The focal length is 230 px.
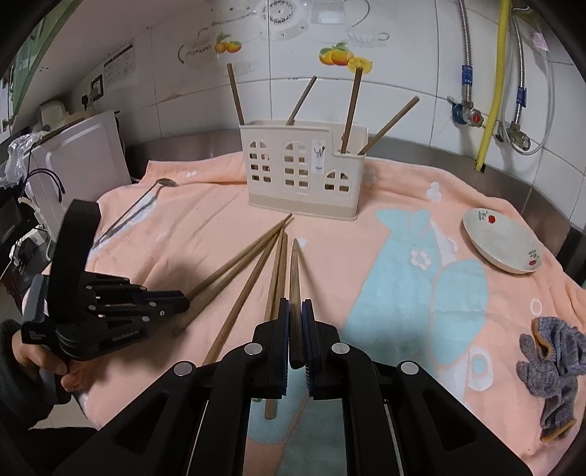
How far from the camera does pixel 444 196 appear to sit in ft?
1.23

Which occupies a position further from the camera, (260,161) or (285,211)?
(285,211)

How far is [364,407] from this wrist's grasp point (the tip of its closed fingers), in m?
0.08

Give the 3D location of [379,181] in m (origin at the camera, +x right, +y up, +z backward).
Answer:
(0.172, 0.132, -0.407)

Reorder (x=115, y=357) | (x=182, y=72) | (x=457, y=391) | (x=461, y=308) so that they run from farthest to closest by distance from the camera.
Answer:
(x=182, y=72), (x=461, y=308), (x=115, y=357), (x=457, y=391)

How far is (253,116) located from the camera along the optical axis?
16.51 inches

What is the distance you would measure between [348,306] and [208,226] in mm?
244

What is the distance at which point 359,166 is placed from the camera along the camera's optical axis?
296mm

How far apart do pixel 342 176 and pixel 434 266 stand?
0.602ft

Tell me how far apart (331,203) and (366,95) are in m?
0.24

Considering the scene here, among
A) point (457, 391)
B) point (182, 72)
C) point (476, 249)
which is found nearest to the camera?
point (457, 391)

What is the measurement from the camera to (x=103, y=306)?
0.443 ft

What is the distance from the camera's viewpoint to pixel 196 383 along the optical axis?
0.207ft

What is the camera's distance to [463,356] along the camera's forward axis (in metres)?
0.16

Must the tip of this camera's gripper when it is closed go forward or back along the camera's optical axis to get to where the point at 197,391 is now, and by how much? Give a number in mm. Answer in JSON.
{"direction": "back", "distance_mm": 68}

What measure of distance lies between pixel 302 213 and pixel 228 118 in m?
0.29

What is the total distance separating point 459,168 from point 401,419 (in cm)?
47.3

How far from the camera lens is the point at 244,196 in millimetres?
419

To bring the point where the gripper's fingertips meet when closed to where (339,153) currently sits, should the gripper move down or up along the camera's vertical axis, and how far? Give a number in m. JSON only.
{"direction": "up", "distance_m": 0.169}

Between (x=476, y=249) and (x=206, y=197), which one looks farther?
(x=206, y=197)

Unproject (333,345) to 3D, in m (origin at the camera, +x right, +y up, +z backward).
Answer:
(0.016, -0.037, -0.081)

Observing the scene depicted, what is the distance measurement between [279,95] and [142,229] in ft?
1.22

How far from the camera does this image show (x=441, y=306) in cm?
21.4

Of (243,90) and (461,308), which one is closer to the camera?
(461,308)

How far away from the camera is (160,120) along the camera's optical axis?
459mm

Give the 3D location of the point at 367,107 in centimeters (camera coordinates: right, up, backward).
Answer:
(14.4, 27.1, -35.3)

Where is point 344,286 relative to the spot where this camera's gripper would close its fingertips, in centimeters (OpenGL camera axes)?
(5.7, -0.6, -11.9)
